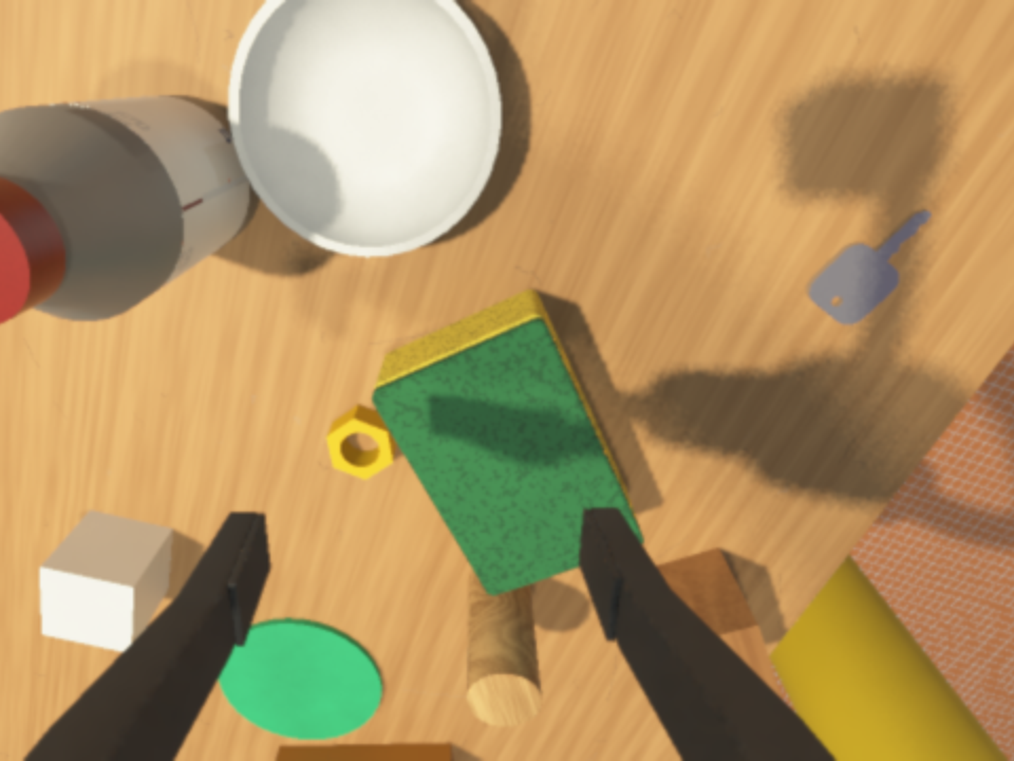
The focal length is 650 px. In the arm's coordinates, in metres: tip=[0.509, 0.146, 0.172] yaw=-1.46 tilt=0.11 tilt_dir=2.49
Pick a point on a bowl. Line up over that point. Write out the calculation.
Bowl: pixel (364, 119)
Going straight down, the gripper lands at: (442, 376)
Error right in the picture ≈ -0.028 m
Error up in the picture ≈ 0.082 m
Picture right, in the arm's axes = (cos(yaw), sin(yaw)) = (cos(-1.46), sin(-1.46)) = (0.111, -0.994)
Picture up, in the arm's axes = (-sin(yaw), cos(yaw)) = (0.994, 0.111)
Move = error right · picture right + error up · picture up = -0.028 · (0.111, -0.994) + 0.082 · (0.994, 0.111) = (0.078, 0.037) m
Goal = tip + move = (0.509, 0.146) + (0.078, 0.037) = (0.587, 0.183) m
Distance to move = √(0.078² + 0.037²) = 0.086 m
Lined up already (within 0.02 m)? 0.086 ≥ 0.02, so no
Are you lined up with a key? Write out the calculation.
Key: pixel (860, 275)
Going straight down, the gripper lands at: (442, 376)
Error right in the picture ≈ 0.152 m
Error up in the picture ≈ 0.027 m
Picture right, in the arm's axes = (cos(yaw), sin(yaw)) = (cos(-1.46), sin(-1.46)) = (0.111, -0.994)
Picture up, in the arm's axes = (-sin(yaw), cos(yaw)) = (0.994, 0.111)
Move = error right · picture right + error up · picture up = 0.152 · (0.111, -0.994) + 0.027 · (0.994, 0.111) = (0.044, -0.148) m
Goal = tip + move = (0.509, 0.146) + (0.044, -0.148) = (0.553, -0.002) m
Distance to move = √(0.044² + (-0.148)²) = 0.154 m
Lined up (within 0.02 m)? 0.154 ≥ 0.02, so no
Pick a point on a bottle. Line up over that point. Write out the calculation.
Bottle: pixel (70, 210)
Going straight down, the gripper lands at: (442, 376)
Error right in the picture ≈ -0.080 m
Error up in the picture ≈ 0.068 m
Picture right, in the arm's axes = (cos(yaw), sin(yaw)) = (cos(-1.46), sin(-1.46)) = (0.111, -0.994)
Picture up, in the arm's axes = (-sin(yaw), cos(yaw)) = (0.994, 0.111)
Move = error right · picture right + error up · picture up = -0.080 · (0.111, -0.994) + 0.068 · (0.994, 0.111) = (0.059, 0.087) m
Goal = tip + move = (0.509, 0.146) + (0.059, 0.087) = (0.568, 0.233) m
Distance to move = √(0.059² + 0.087²) = 0.105 m
Lined up already (within 0.02 m)? 0.105 ≥ 0.02, so no
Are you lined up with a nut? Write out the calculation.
Nut: pixel (355, 455)
Going straight down, the gripper lands at: (442, 376)
Error right in the picture ≈ -0.038 m
Error up in the picture ≈ -0.054 m
Picture right, in the arm's axes = (cos(yaw), sin(yaw)) = (cos(-1.46), sin(-1.46)) = (0.111, -0.994)
Picture up, in the arm's axes = (-sin(yaw), cos(yaw)) = (0.994, 0.111)
Move = error right · picture right + error up · picture up = -0.038 · (0.111, -0.994) + (-0.054) · (0.994, 0.111) = (-0.058, 0.032) m
Goal = tip + move = (0.509, 0.146) + (-0.058, 0.032) = (0.451, 0.178) m
Distance to move = √((-0.058)² + 0.032²) = 0.066 m
Lined up (within 0.02 m)? 0.066 ≥ 0.02, so no
